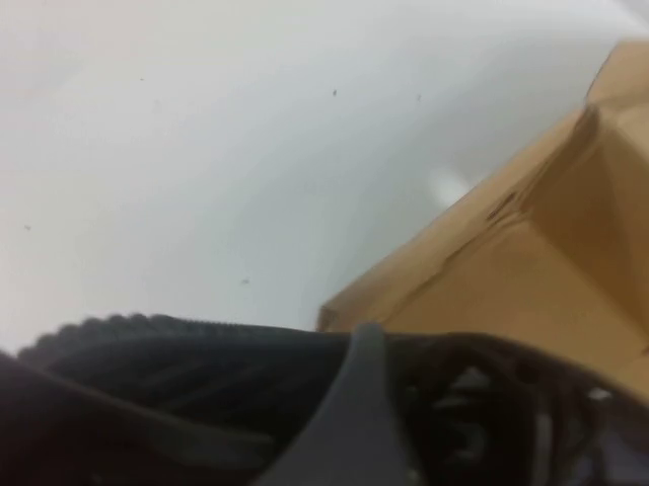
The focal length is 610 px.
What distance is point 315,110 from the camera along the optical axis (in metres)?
0.53

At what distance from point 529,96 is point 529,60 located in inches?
1.63

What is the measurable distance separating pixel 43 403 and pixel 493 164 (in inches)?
18.15

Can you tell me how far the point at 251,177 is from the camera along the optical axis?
1.652ft

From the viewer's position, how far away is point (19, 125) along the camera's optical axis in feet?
1.70

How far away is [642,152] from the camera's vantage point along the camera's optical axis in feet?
1.18

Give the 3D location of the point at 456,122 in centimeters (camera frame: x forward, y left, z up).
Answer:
(53.2, -12.2, 11.1)

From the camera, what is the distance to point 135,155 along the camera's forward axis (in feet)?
1.67

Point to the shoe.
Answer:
(153, 354)

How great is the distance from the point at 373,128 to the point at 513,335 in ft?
0.69

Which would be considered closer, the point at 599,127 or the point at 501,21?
the point at 599,127

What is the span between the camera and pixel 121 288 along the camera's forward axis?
0.46 meters

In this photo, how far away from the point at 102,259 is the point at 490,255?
295mm

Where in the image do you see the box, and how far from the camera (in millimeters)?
[527,274], 457 millimeters

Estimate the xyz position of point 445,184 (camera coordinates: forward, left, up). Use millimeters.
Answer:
(506, -108, 54)

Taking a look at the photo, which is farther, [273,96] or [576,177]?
[273,96]

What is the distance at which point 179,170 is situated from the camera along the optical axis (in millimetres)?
504

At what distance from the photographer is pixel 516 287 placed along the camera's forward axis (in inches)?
17.85

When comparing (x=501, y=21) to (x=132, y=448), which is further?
(x=501, y=21)
